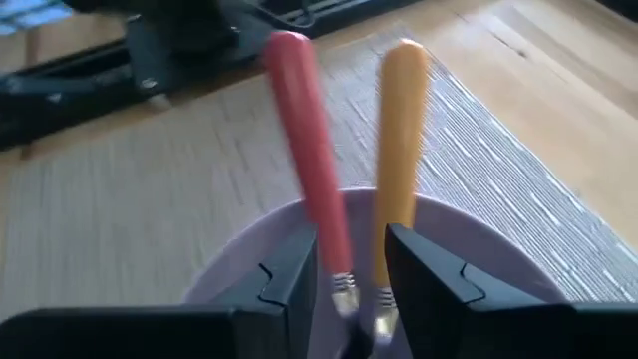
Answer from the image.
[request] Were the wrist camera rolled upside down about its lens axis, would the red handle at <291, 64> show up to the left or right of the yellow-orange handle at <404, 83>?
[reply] Right
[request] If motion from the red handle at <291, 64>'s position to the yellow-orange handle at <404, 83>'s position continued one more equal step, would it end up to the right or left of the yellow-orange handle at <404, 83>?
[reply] Right
